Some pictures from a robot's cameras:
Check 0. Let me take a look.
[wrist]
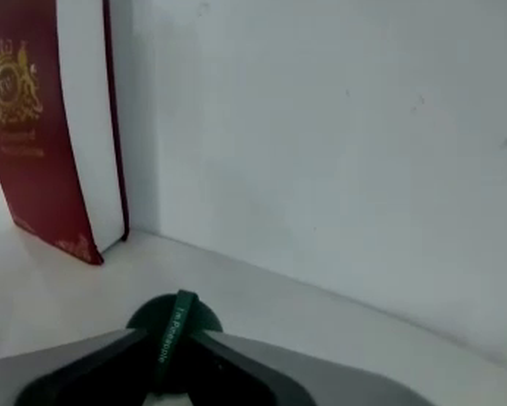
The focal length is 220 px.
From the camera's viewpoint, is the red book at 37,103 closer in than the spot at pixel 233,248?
Yes.
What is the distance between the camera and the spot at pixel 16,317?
About 7.5 centimeters.
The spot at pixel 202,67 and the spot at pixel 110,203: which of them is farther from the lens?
The spot at pixel 110,203.
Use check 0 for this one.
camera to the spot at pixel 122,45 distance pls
About 12.3 centimeters.
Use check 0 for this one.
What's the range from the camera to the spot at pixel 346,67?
About 10.8 centimeters.
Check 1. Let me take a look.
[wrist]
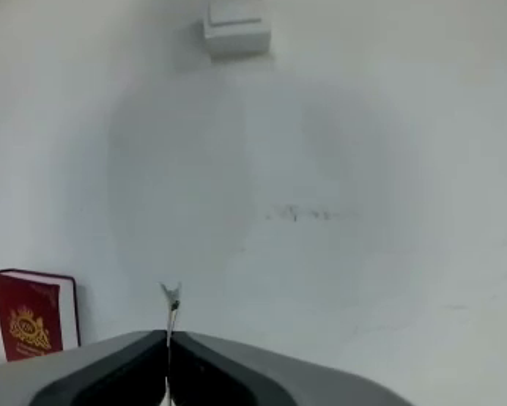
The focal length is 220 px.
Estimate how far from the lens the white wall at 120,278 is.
About 25.9 centimeters.
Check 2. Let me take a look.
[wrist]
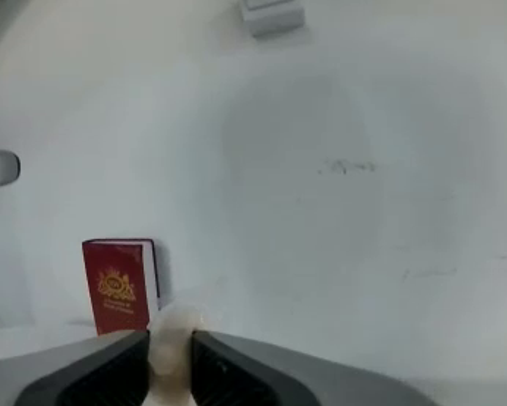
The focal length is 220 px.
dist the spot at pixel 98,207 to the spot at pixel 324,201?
About 43.3 centimeters.
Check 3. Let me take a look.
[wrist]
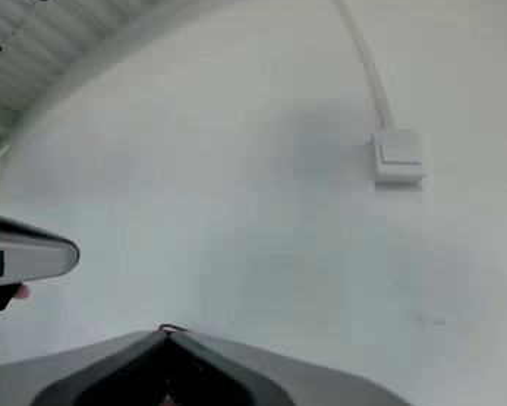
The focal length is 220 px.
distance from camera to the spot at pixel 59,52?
About 113.9 centimeters.
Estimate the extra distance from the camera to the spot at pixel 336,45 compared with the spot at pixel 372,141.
About 9.9 centimeters.
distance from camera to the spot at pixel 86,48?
About 121.5 centimeters.
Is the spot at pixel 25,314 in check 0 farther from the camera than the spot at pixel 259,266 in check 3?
No.
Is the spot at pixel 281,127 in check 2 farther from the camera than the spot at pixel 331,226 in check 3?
No.
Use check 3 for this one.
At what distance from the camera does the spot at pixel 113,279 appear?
About 50.8 centimeters.
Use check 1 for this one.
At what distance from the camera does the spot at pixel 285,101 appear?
About 28.9 centimeters.
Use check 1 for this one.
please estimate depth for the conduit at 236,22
About 24.9 centimeters.
